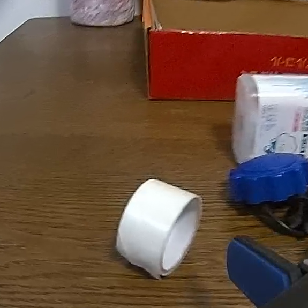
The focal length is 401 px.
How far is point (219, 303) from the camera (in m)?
0.184
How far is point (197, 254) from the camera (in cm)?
21.5
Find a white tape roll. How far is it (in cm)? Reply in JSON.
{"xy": [159, 234], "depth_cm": 18.1}
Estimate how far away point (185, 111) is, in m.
0.369
